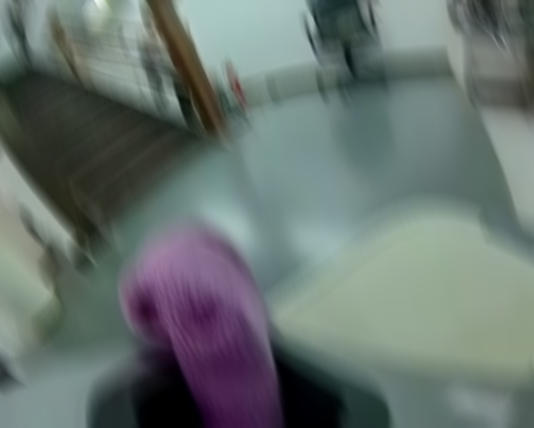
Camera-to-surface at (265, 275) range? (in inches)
27.3
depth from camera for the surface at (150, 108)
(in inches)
81.3
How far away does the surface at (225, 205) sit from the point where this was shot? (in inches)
41.9
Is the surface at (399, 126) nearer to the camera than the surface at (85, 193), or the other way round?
surface at (399, 126)
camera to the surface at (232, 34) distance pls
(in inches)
94.1
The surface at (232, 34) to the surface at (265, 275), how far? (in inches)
116.8
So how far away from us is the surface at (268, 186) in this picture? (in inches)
42.2
